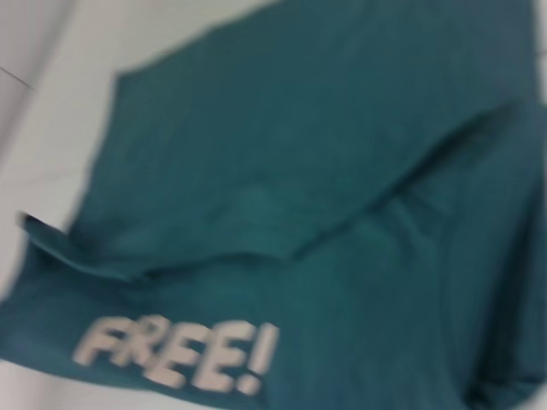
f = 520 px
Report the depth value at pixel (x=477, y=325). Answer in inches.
I'd estimate 11.7 inches.

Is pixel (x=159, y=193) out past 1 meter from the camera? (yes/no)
no

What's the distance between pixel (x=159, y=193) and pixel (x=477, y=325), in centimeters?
About 35.9 centimeters.

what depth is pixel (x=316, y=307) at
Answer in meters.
0.367 meters or so.

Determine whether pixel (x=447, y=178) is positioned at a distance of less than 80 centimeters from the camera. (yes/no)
yes

